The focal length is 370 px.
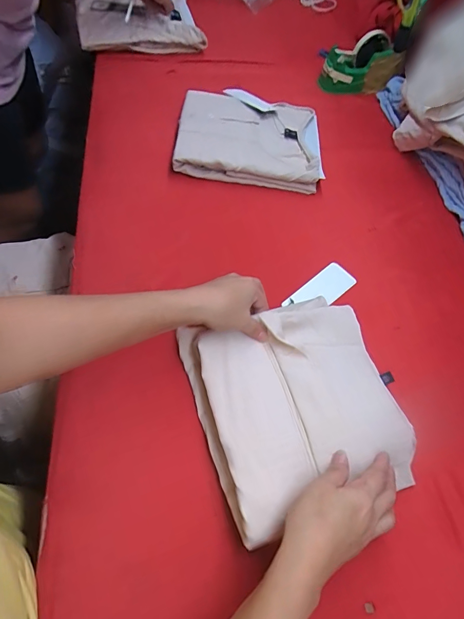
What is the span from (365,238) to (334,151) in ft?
0.674

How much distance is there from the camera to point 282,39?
2.966 ft

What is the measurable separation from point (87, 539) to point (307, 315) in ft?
1.148

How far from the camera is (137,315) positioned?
14.46 inches

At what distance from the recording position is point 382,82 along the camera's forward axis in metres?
0.822

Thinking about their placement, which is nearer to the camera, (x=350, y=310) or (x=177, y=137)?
(x=350, y=310)

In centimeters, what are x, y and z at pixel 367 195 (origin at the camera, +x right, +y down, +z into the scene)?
(24.0, -20.2, 65.8)

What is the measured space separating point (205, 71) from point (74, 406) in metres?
0.738

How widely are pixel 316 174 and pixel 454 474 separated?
47.5cm

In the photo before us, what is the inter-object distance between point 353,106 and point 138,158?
0.479m

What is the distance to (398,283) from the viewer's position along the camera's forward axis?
0.575 m

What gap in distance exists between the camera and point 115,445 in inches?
16.78

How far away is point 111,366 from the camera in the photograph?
459 mm

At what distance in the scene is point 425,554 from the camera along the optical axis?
1.289 feet

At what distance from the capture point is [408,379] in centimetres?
49.1

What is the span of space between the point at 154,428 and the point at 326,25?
1093mm

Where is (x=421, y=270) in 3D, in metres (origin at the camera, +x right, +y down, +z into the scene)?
(0.303, -0.063, 0.592)

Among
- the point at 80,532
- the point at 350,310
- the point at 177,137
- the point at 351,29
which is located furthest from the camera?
the point at 351,29

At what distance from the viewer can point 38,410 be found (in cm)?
65.2

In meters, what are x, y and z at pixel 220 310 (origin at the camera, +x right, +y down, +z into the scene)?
(-0.012, 0.001, 0.392)

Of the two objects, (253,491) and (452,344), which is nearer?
(253,491)

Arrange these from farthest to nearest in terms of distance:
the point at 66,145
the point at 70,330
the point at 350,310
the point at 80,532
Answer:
the point at 66,145 → the point at 350,310 → the point at 80,532 → the point at 70,330
